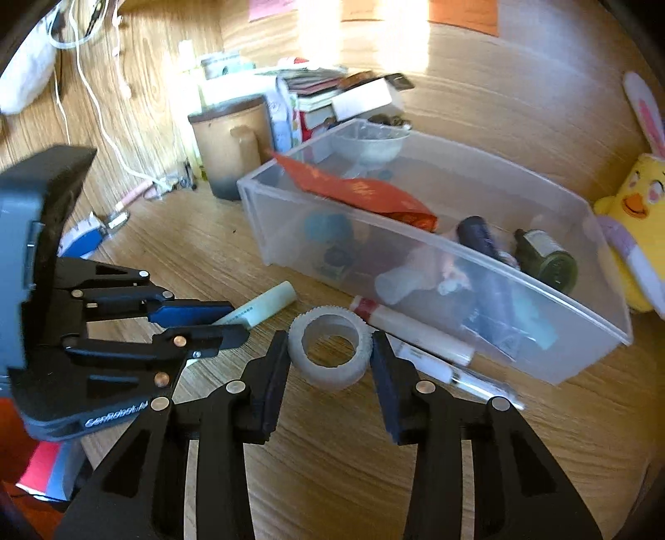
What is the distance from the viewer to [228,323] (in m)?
0.152

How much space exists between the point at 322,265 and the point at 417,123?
0.872ft

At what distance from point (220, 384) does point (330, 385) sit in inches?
3.20

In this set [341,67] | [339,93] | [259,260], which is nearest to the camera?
[259,260]

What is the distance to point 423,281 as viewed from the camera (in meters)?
0.127

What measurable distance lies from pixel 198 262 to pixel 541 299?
25.3 cm

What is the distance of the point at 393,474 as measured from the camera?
10.1cm

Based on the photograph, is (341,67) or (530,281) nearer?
(530,281)

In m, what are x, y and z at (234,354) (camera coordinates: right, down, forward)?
(-0.061, 0.051, 0.155)

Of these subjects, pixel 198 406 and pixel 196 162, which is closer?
pixel 198 406

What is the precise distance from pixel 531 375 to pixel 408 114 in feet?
1.089

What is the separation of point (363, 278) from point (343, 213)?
0.048 m

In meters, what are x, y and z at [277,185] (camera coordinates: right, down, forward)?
(-0.037, -0.065, 0.175)

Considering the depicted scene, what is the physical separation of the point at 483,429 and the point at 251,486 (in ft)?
0.386

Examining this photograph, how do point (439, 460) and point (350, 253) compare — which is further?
point (350, 253)

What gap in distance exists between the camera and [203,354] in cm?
12.6

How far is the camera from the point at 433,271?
118mm

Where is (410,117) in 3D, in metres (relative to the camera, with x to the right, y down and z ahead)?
(0.112, -0.216, 0.291)

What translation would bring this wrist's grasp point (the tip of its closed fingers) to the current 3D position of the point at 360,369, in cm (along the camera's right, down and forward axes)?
(1.3, 0.3, -2.6)

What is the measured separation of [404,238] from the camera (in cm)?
11.3

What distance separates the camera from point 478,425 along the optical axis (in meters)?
0.060

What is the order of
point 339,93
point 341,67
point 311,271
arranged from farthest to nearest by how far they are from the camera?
point 341,67, point 339,93, point 311,271

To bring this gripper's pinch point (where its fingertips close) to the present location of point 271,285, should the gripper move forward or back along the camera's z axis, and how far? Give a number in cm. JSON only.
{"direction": "forward", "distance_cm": 6.3}

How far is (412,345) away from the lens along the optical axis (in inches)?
5.69

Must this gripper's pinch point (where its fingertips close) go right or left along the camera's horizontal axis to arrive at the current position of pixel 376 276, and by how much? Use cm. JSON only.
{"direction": "right", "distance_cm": 2.7}

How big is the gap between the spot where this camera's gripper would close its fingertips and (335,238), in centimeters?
5.8

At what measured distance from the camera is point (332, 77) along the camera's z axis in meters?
0.248
